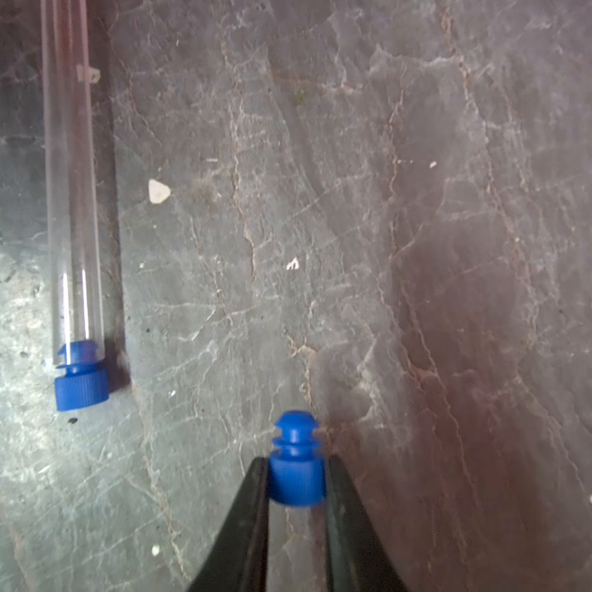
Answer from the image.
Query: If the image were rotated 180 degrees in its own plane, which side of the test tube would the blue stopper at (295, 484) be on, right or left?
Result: left
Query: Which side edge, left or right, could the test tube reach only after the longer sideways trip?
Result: right
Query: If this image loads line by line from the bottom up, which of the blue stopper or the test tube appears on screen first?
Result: the blue stopper
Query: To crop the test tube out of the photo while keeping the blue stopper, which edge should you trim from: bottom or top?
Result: top
